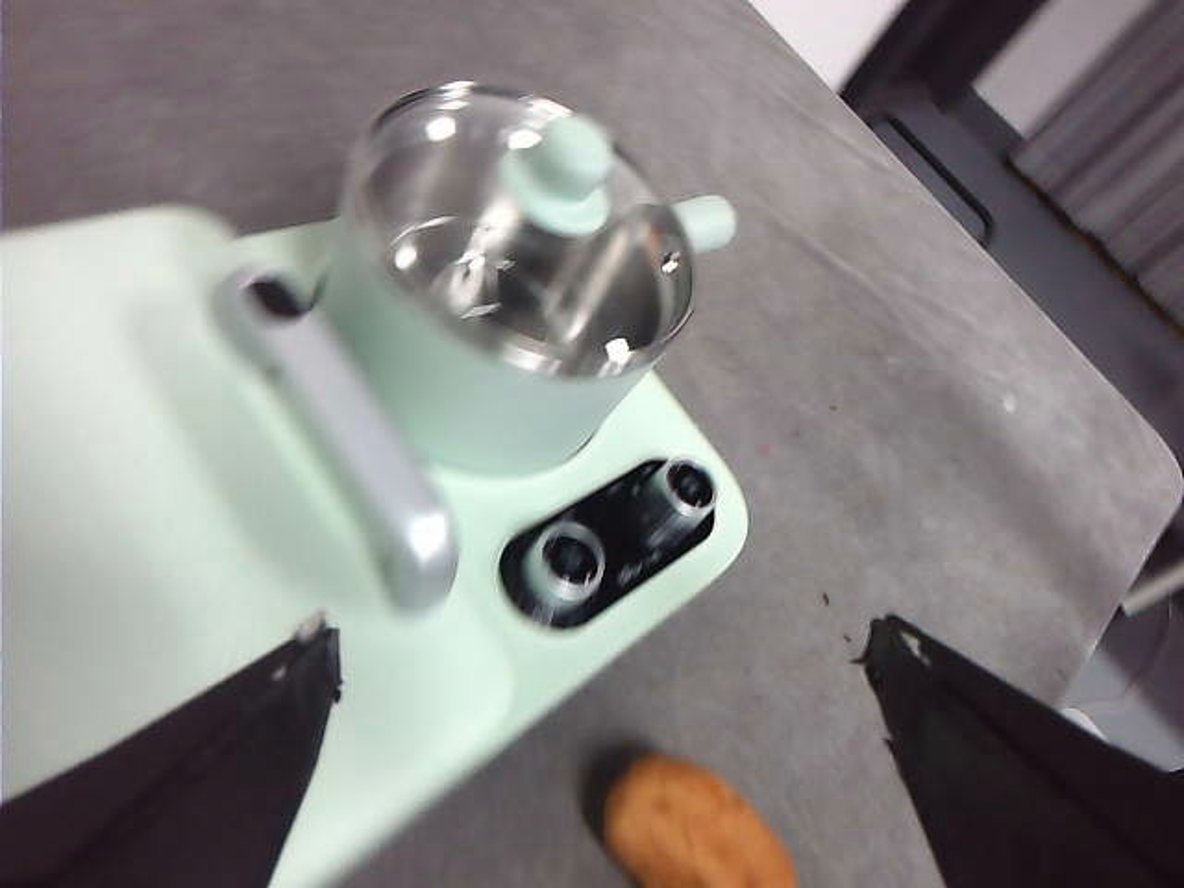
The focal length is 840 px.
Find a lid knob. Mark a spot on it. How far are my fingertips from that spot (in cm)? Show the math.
Where the fingertips would meet: pixel (612, 646), depth ≈ 12.3 cm
Lid knob: pixel (552, 176), depth ≈ 33.5 cm
Ahead = object depth - fingertip depth = 33.5 - 12.3 = 21.2 cm
Right of the fingertips ≈ -2.2 cm
Down from the fingertips ≈ -13.7 cm
Total distance = √(ahead² + right² + down²) = √(21.2² + (-2.2)² + (-13.7)²) = 25.3 cm
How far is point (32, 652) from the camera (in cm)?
25.0
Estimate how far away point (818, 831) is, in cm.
43.3
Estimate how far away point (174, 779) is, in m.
0.084
